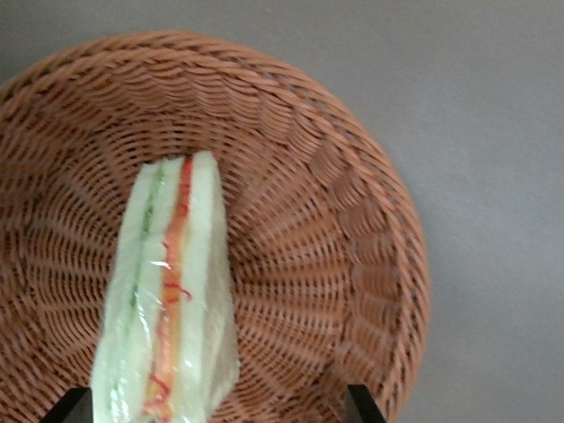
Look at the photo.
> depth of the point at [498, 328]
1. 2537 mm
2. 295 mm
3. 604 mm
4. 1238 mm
2
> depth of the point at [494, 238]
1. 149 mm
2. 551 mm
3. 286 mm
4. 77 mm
3
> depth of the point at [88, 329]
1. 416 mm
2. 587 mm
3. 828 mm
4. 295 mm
4
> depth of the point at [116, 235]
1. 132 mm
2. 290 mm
2
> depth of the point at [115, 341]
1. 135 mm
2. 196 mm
2
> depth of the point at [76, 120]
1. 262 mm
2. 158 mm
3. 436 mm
1
